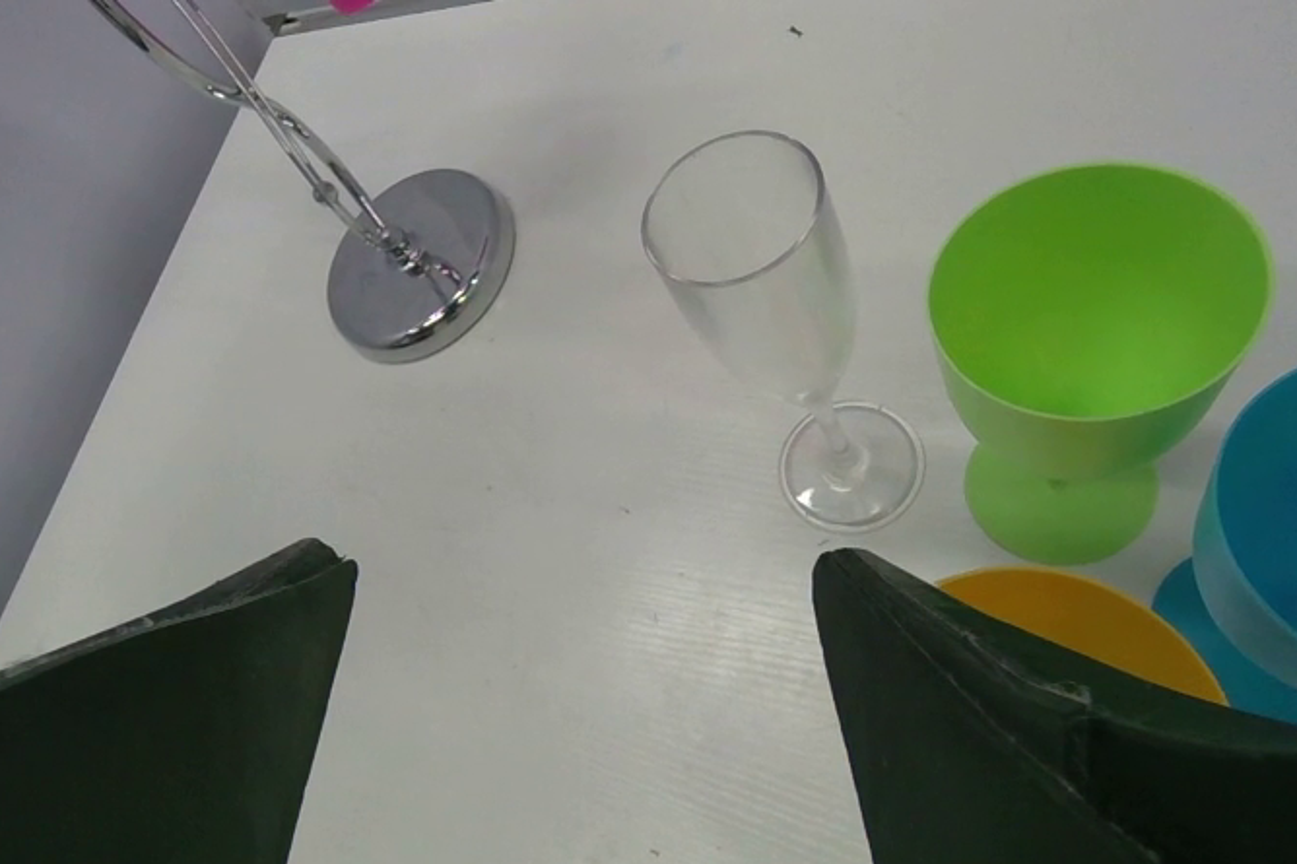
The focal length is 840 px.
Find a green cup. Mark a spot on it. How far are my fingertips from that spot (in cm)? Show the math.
Where the fingertips would meet: at (579, 565), depth ≈ 14.9 cm
Green cup: at (1099, 276), depth ≈ 26.3 cm
Ahead = object depth − fingertip depth = 26.3 − 14.9 = 11.4 cm
Right of the fingertips ≈ 16.3 cm
Down from the fingertips ≈ -7.7 cm
Distance = √(ahead² + right² + down²) = √(11.4² + 16.3² + (-7.7)²) = 21.3 cm
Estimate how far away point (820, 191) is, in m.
0.228
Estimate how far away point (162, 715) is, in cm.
8.4
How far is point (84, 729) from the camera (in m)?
0.072
